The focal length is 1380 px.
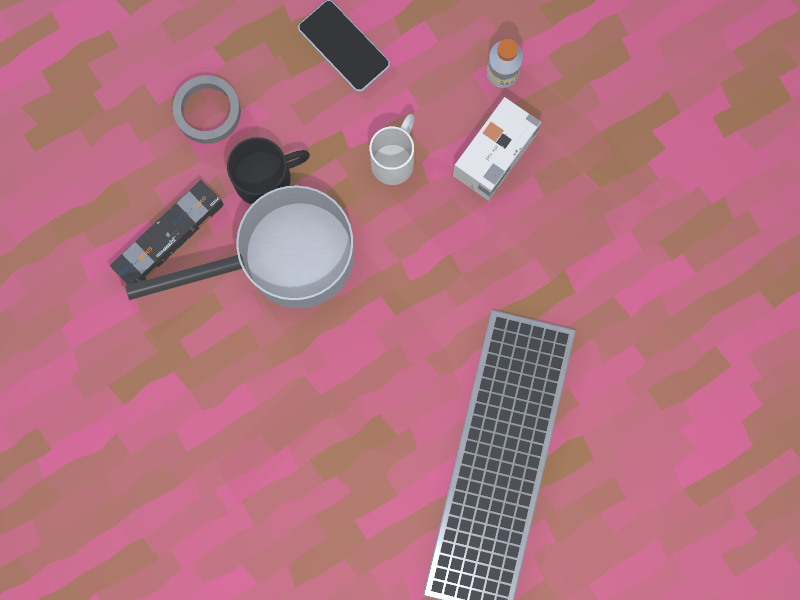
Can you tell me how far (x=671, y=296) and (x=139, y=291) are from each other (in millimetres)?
791

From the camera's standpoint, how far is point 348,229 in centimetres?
204.1

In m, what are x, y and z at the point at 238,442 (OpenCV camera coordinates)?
(-0.241, 0.212, 2.054)

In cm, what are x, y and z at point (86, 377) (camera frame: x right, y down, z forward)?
(-47.1, 11.6, 207.0)

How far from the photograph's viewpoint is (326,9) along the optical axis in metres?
2.151

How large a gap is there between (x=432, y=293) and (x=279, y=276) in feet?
0.765

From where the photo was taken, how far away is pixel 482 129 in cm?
205.6

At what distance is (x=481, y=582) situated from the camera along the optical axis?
200.3 centimetres

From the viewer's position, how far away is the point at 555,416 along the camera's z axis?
2.044 metres

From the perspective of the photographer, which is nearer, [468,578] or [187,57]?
[468,578]

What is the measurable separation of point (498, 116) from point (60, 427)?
80.2cm

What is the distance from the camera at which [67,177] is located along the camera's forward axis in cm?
211.9

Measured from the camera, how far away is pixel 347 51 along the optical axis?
84.25 inches

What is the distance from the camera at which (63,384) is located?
2068mm

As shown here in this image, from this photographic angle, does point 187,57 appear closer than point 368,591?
No

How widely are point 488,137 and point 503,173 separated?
0.194ft
